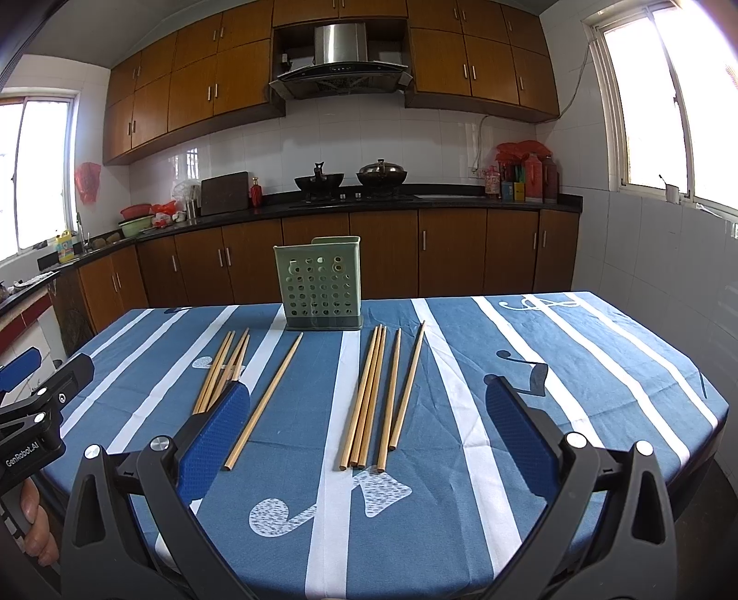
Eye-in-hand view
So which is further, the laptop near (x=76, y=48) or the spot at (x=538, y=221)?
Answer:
not in frame
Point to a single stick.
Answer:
(x=265, y=399)
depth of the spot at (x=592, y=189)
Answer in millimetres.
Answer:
1306 mm
